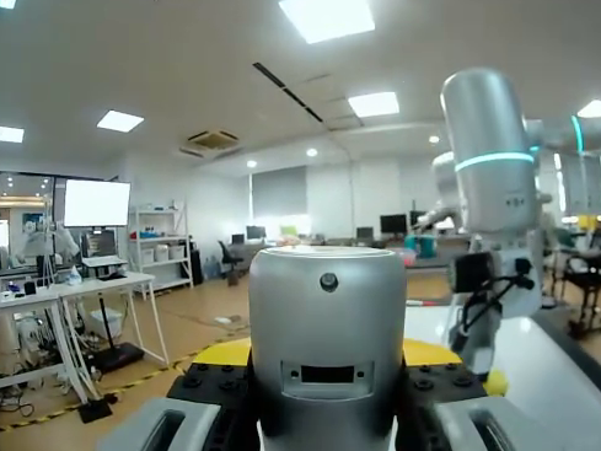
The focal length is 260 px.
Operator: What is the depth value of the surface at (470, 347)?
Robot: Estimated at 0.21 metres.
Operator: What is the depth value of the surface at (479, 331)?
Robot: Estimated at 0.20 metres.
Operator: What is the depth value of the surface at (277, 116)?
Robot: Estimated at 3.48 metres.
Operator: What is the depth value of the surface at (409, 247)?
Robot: Estimated at 1.90 metres.
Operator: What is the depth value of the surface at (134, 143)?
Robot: Estimated at 3.66 metres.
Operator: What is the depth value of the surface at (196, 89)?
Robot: Estimated at 2.50 metres.
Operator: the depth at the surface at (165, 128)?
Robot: Close to 3.38 metres.
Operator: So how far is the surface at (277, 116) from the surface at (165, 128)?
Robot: Approximately 1.73 metres.
